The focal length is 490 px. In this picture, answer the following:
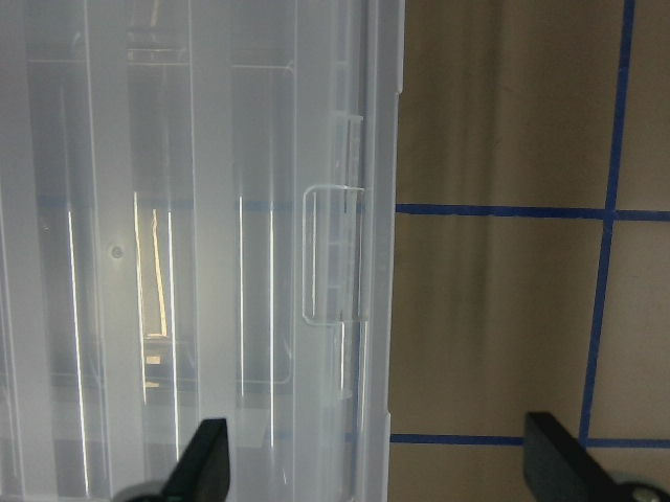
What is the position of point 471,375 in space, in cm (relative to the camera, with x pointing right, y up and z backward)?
(13.7, -12.7, -49.5)

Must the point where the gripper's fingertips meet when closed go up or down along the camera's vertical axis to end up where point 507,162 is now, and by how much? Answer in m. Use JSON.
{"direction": "up", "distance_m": 0.141}

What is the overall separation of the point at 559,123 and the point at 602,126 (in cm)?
4.1

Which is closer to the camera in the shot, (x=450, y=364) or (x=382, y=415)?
(x=382, y=415)

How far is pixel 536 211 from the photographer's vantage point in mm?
468

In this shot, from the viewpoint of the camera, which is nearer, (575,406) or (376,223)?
(376,223)

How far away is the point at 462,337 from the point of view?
48.9cm

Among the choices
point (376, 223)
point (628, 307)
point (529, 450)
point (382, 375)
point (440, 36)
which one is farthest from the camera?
point (628, 307)

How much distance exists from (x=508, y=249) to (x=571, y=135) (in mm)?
121

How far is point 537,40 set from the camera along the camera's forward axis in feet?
1.455

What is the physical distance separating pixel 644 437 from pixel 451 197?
0.327 meters

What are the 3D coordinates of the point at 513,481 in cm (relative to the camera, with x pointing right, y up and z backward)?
(18.6, -24.4, -51.4)

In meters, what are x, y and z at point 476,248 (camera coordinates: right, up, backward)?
(0.136, 0.003, -0.474)

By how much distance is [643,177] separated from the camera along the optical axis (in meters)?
0.463

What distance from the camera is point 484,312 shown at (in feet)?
1.589

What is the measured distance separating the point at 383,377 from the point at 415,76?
28.0 cm

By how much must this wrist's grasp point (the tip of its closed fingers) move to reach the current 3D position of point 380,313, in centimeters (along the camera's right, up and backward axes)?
(1.5, 1.9, -14.1)

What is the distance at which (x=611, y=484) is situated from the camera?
0.109 meters

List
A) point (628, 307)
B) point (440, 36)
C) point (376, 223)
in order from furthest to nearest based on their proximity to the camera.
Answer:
point (628, 307) > point (440, 36) > point (376, 223)

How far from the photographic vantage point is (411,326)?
48.7cm

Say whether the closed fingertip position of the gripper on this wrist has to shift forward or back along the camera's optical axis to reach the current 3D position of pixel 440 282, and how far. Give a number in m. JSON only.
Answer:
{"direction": "forward", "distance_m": 0.320}

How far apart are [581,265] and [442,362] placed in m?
0.166

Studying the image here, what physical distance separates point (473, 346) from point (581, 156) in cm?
21.0

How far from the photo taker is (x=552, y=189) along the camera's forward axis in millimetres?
465

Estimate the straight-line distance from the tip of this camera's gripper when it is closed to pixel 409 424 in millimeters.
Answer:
370

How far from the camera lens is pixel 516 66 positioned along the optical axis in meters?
0.447

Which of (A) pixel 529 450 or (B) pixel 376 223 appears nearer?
(A) pixel 529 450
